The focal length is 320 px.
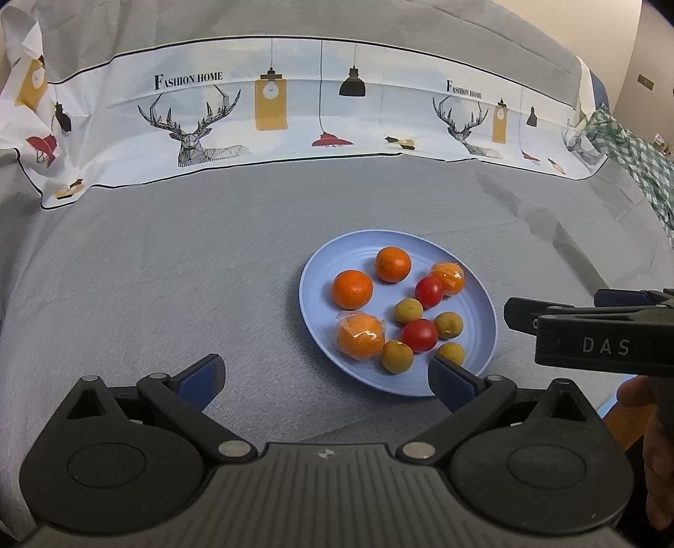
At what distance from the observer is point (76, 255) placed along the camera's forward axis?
0.294 meters

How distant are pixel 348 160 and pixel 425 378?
1.291ft

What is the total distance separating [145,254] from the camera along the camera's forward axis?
319mm

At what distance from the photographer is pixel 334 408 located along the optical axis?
239mm

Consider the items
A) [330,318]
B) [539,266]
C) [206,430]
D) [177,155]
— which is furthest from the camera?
[177,155]

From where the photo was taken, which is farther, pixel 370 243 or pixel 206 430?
pixel 370 243

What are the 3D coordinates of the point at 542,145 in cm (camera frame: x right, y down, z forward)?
(70.7, -45.3, 78.7)

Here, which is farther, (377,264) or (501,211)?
(501,211)

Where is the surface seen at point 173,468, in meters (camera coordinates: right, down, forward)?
(-0.032, 0.038, 0.050)

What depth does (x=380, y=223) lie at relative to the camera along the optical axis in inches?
16.24

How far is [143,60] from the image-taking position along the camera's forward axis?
0.374 metres

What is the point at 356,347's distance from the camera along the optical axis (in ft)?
0.827

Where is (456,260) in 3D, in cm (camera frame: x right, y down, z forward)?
(14.9, -2.6, 34.7)

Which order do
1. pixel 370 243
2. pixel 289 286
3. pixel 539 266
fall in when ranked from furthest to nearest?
pixel 539 266
pixel 370 243
pixel 289 286

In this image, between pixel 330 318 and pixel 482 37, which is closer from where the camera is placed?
pixel 330 318

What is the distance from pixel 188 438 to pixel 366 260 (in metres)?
0.304

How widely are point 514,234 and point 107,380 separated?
0.576m

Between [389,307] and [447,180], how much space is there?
332 mm

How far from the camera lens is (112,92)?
15.08 inches

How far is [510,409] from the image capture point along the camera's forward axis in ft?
0.257

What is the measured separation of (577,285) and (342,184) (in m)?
0.418

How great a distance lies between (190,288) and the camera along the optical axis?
300 millimetres

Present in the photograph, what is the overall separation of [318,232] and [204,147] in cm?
29.9
